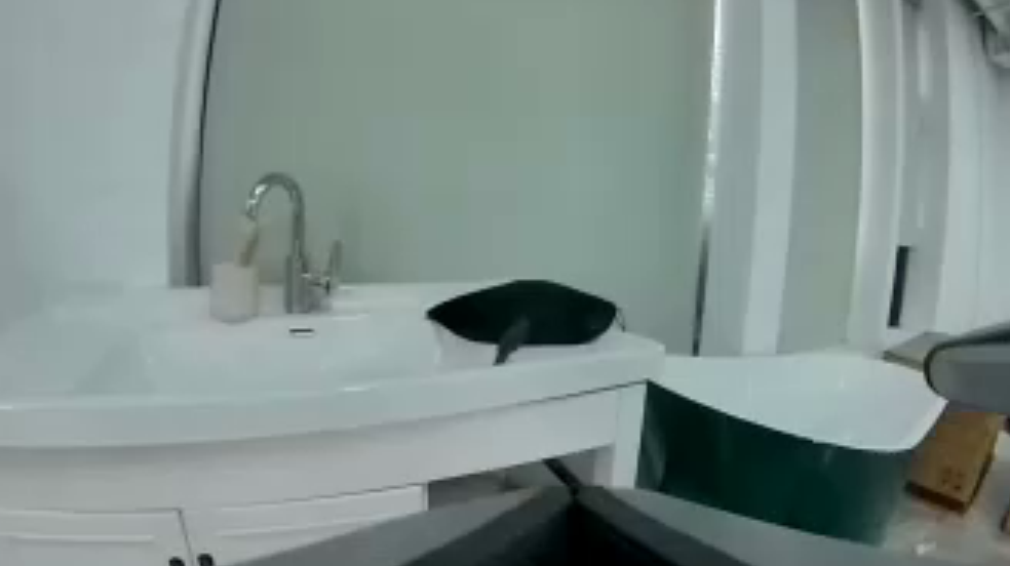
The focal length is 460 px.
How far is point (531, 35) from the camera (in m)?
1.176
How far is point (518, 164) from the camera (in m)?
1.195
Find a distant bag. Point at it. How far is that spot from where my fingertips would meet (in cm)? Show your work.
Where the fingertips would meet: at (595, 475), depth ≈ 11.0 cm
Distant bag: at (518, 312), depth ≈ 80.8 cm
Ahead = object depth − fingertip depth = 80.8 − 11.0 = 69.8 cm
Right of the fingertips ≈ -8.6 cm
Down from the fingertips ≈ 3.6 cm
Total distance = √(ahead² + right² + down²) = √(69.8² + (-8.6)² + 3.6²) = 70.4 cm
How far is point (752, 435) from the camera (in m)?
0.784
